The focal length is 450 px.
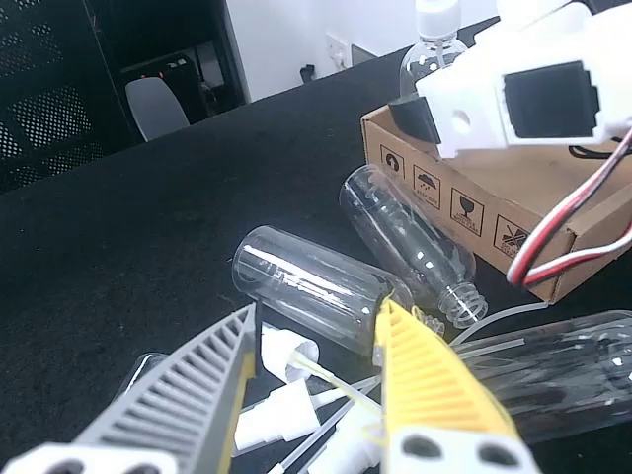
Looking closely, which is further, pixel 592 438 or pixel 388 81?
pixel 388 81

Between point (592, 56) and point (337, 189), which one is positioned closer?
point (592, 56)

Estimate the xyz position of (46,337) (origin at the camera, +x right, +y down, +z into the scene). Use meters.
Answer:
(-0.176, 0.072, 0.307)

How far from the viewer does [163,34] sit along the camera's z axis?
4.981ft

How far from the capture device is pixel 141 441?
0.07 meters

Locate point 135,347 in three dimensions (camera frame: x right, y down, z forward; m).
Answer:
(-0.108, 0.074, 0.287)

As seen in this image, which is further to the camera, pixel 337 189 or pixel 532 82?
pixel 337 189

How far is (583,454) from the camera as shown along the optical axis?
0.657 ft

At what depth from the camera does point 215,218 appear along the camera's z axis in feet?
1.21

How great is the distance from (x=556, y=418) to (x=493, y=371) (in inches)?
1.24

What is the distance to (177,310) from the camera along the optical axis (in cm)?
30.3

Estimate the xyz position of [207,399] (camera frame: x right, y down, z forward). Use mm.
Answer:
(-19, 33, 87)

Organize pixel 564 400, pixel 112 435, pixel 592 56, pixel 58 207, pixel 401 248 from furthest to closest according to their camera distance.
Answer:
pixel 58 207, pixel 401 248, pixel 564 400, pixel 592 56, pixel 112 435

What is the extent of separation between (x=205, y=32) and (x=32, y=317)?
58.92 inches

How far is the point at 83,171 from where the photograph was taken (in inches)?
18.26

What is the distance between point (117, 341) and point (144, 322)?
0.02 metres

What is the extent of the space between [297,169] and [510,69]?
10.00 inches

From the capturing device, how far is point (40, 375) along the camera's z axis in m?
0.28

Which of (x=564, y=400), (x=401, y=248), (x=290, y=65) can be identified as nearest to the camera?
(x=564, y=400)

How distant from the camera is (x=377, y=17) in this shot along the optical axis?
1.27m

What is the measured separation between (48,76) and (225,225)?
428 mm

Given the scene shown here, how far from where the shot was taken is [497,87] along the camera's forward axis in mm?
161

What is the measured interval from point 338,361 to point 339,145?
0.740ft
